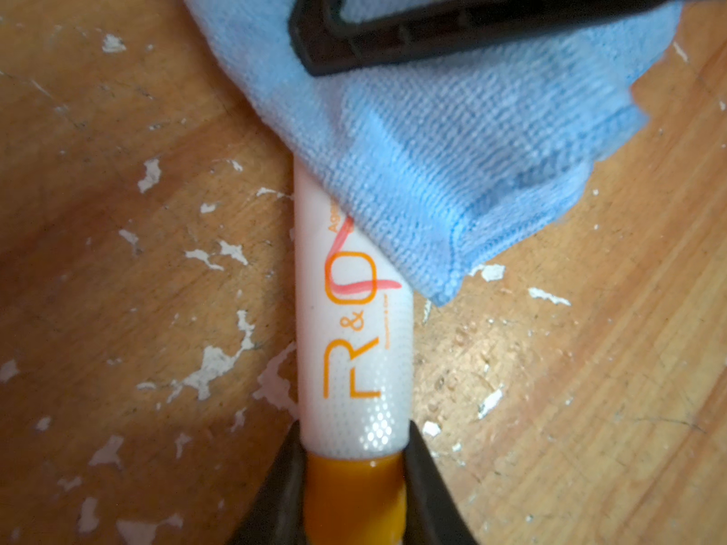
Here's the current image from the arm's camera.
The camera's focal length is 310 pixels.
Operator: Looking at this photo, what's the depth of the spot at (x=73, y=195)?
Robot: ~3.5 in.
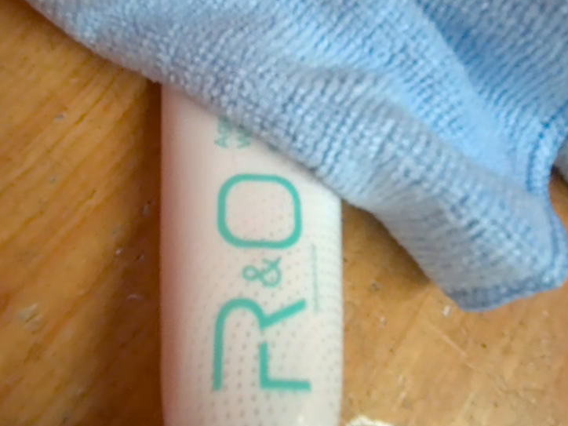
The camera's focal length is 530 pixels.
Operator: Looking at this photo, what's the depth of the spot at (x=57, y=70)?
Robot: ~4.5 in.
